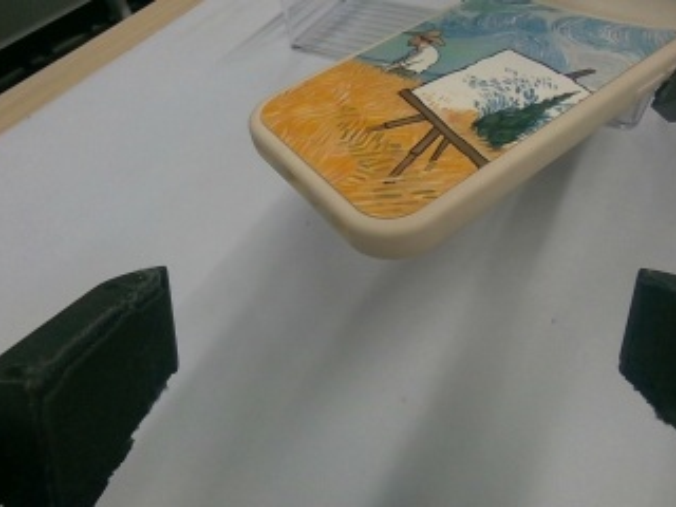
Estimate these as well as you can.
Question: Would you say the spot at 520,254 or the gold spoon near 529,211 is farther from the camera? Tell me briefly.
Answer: I can't see the gold spoon here.

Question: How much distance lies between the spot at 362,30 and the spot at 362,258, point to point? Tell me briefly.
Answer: approx 8.8 inches

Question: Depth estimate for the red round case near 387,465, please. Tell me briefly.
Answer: The camera can't see the red round case from here.

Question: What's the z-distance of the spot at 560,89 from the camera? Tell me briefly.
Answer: It's about 5.2 inches away.

